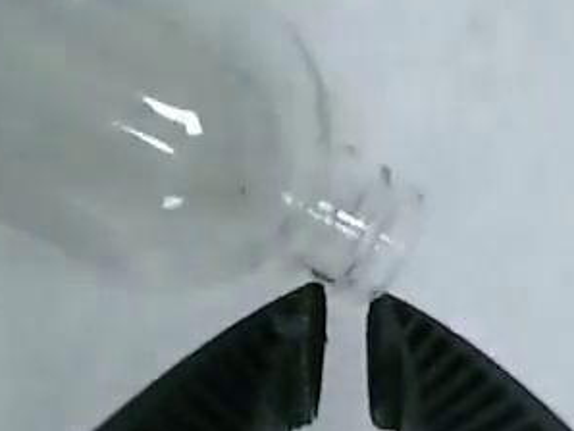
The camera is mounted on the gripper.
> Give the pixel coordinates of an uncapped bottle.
47,91
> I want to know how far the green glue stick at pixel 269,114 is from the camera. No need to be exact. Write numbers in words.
no green glue stick in this image
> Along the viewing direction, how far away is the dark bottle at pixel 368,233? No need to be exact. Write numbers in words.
not in frame
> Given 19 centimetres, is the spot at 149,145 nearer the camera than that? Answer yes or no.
yes
